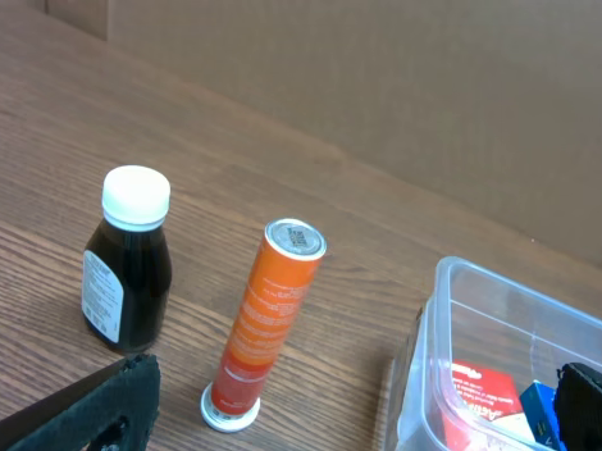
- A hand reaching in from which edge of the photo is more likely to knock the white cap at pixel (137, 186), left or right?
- Left
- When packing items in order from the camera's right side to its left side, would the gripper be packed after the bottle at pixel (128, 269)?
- No
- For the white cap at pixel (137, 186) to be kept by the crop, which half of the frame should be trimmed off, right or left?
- Right
